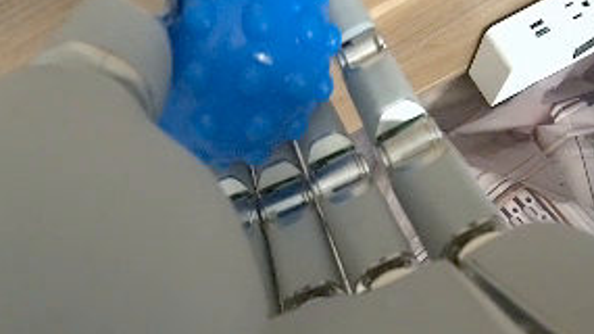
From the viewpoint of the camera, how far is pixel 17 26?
0.216 metres

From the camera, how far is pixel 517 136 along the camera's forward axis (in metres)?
0.481

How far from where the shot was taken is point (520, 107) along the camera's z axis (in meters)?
0.483

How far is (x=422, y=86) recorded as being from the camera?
0.483 m

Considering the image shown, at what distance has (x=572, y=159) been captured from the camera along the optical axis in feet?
1.529

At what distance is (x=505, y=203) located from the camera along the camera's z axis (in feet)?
1.378

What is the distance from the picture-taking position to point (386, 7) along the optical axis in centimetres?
33.9

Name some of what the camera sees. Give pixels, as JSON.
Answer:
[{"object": "blue stress ball", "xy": [234, 44]}]
